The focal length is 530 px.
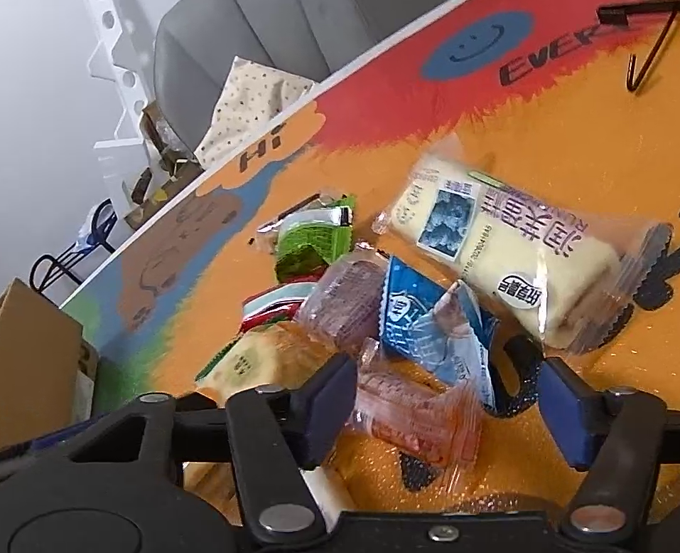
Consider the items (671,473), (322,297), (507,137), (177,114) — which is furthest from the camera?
(177,114)

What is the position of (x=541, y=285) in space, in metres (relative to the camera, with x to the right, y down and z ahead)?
(0.066, 0.003, 0.166)

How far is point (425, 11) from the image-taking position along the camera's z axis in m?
1.78

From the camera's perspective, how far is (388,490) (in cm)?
18.6

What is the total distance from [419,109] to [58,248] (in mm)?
2408

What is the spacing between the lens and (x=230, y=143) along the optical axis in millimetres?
1022

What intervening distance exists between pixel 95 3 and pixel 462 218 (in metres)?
1.95

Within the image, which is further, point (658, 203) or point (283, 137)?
point (283, 137)

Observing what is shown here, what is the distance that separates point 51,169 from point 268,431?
7.818 feet

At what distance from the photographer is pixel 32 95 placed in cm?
183.4

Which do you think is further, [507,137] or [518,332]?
[507,137]

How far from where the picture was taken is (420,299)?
0.640ft

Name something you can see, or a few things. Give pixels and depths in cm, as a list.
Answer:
- small orange-pink packet [415, 409]: 17.3 cm
- long cream cake pack [514, 253]: 17.8 cm
- blue packet [429, 331]: 18.5 cm

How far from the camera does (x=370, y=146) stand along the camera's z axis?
1.180 feet

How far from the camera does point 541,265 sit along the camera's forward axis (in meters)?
0.17

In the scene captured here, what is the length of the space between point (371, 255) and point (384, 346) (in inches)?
1.96

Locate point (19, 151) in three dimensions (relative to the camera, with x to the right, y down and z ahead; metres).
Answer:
(-1.432, -0.498, 1.978)

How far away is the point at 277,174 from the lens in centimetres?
42.9
